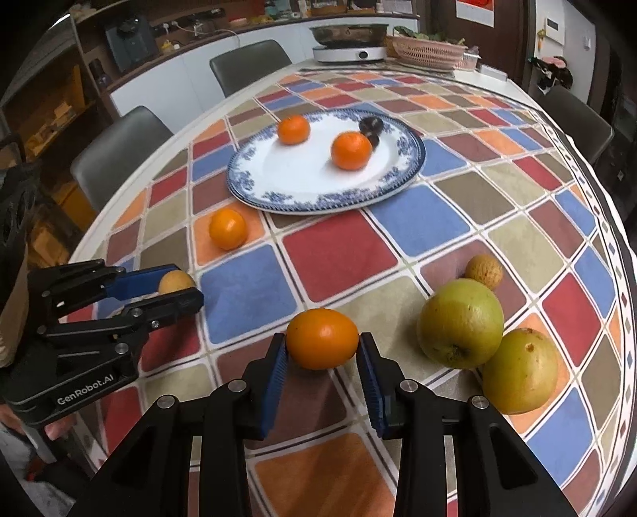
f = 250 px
depth at the point at (307, 155): 254 millimeters
line length the point at (173, 195) to the point at (168, 189): 27 millimeters
the point at (173, 195) distance to camera: 269 millimeters
